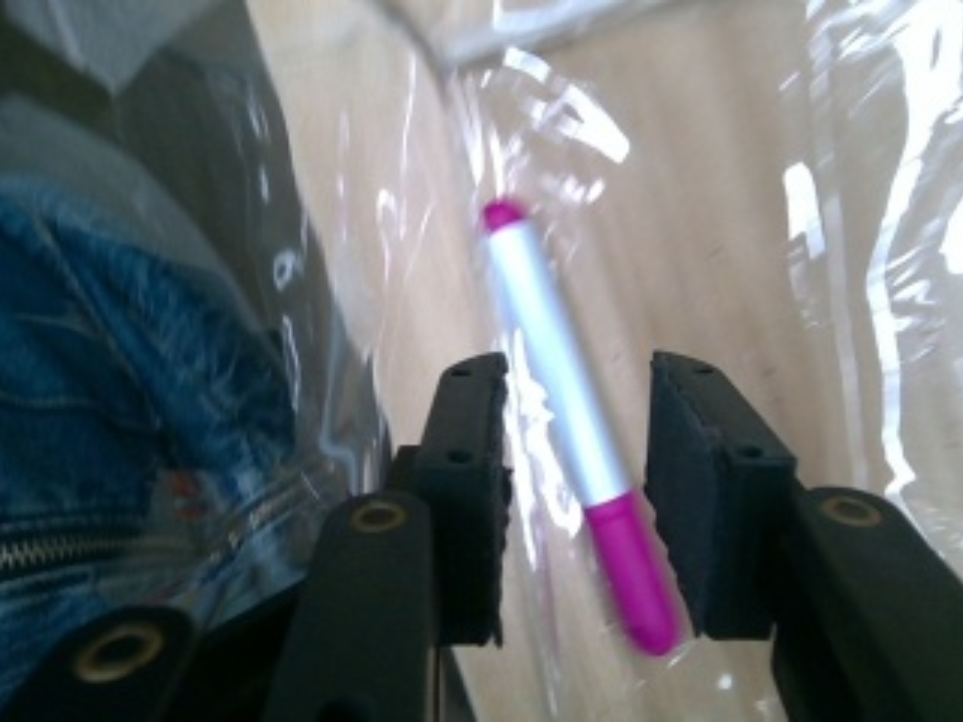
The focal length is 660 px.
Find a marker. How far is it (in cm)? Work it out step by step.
Position in the image: (606, 491)
Endpoints: (497, 204), (666, 651)
Size in pixels = sqrt((666 - 497)^2 + (651 - 204)^2) = 478 px
Physical size ≈ 13.8 cm
Depth = focal length * physical size / size in pixels = 660 * 13.8 / 478 = 19.1 cm
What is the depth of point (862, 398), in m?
0.178
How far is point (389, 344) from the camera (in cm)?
20.7
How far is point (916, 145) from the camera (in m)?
0.171
